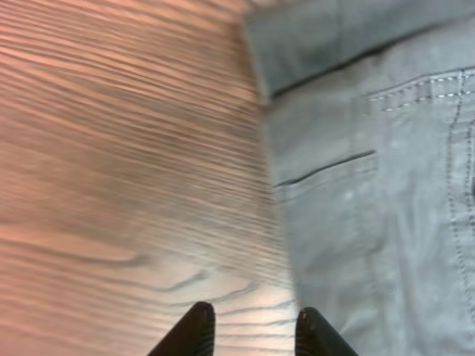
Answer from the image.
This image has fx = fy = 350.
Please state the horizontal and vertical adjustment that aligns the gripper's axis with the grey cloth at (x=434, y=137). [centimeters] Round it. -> 9 centimeters right, 2 centimeters up.
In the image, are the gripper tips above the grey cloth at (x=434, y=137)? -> No.
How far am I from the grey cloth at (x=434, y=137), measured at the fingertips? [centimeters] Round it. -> 14 centimeters.
